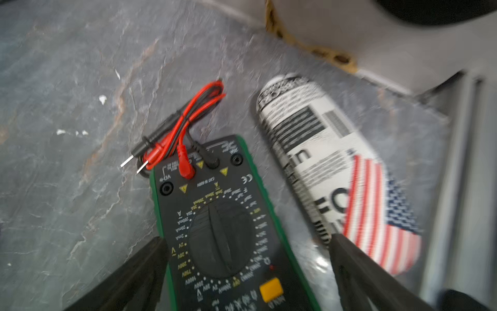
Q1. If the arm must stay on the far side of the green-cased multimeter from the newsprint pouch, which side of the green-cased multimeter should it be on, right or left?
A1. left

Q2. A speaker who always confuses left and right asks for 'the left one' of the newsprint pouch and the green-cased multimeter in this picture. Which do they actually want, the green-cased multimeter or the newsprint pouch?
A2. the newsprint pouch

